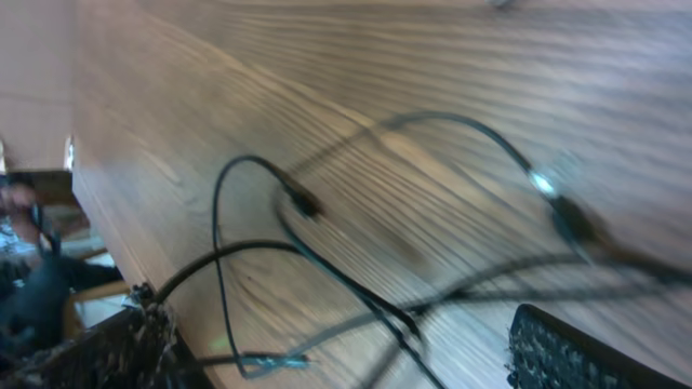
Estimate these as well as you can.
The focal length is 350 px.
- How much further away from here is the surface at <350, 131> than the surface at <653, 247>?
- approx. 9.8cm
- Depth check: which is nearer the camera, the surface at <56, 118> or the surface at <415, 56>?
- the surface at <415, 56>
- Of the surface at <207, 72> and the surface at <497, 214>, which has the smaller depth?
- the surface at <497, 214>
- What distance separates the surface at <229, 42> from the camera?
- approx. 32.6cm
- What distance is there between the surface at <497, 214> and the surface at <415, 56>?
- approx. 10.2cm
